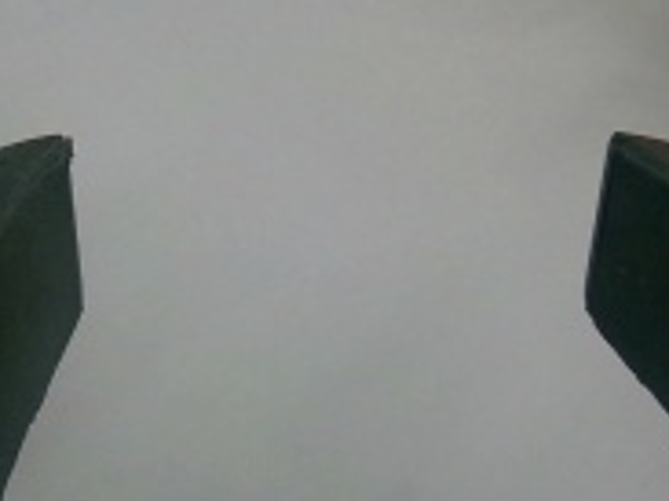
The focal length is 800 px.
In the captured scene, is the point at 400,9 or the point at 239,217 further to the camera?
the point at 400,9

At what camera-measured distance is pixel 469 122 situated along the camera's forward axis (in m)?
0.269

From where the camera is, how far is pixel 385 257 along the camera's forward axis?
21.9cm

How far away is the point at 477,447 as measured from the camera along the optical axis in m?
0.184

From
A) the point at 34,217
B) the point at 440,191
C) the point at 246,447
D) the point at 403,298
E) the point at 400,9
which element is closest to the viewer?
the point at 34,217

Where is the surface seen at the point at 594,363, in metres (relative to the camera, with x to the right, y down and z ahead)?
(0.066, 0.029, 0.208)

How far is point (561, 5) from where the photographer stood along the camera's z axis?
33.9 cm

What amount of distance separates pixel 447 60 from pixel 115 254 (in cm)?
15.2

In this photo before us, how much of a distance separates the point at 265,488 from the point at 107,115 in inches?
5.00

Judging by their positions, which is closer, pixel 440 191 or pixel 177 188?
pixel 177 188

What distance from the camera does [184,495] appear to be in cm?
16.2

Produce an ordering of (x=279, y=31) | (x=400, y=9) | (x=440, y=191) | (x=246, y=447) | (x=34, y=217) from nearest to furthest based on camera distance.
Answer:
(x=34, y=217)
(x=246, y=447)
(x=440, y=191)
(x=279, y=31)
(x=400, y=9)

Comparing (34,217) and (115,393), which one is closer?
(34,217)

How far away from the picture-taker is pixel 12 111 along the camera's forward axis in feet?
0.758

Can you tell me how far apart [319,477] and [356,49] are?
0.169 m

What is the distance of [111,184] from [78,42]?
72 mm

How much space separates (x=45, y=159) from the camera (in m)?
0.093

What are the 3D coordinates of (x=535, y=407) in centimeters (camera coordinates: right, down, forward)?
(4.8, 3.8, 19.5)

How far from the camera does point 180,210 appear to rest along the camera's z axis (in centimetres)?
21.6

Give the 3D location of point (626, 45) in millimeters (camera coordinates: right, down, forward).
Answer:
(117, -83, 324)

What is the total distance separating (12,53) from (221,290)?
117 millimetres

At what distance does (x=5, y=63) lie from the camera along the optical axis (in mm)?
245
